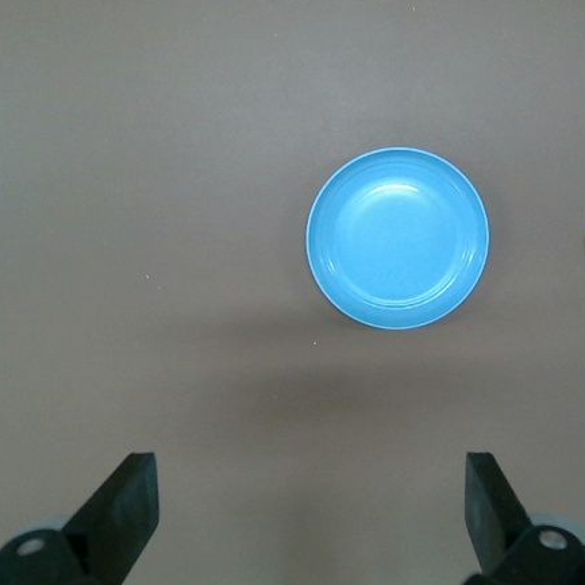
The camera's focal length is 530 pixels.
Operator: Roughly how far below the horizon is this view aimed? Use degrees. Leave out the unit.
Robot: 77
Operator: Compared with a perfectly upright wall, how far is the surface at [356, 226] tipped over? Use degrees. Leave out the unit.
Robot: 86
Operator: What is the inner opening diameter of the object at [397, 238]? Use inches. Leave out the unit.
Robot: 7
